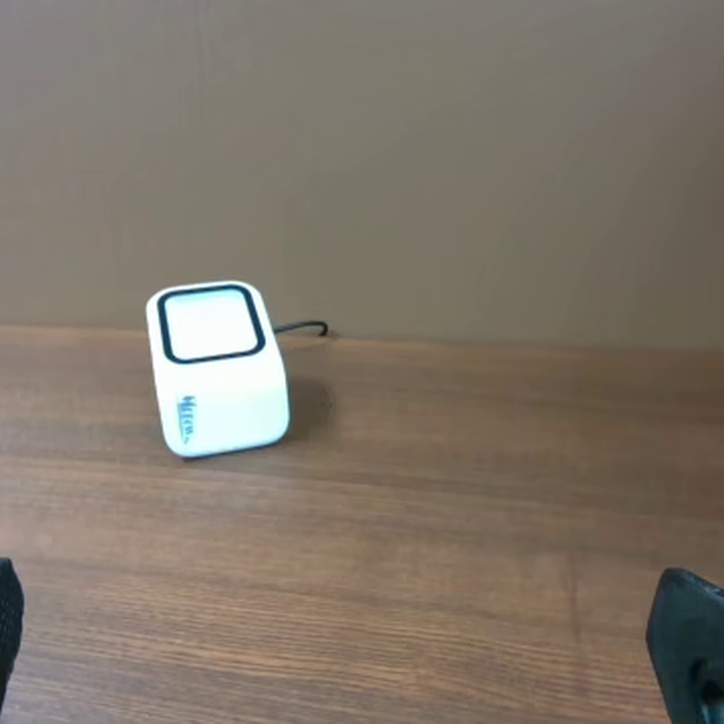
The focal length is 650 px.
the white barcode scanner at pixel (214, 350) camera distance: 464 millimeters
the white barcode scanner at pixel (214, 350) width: 85 millimeters
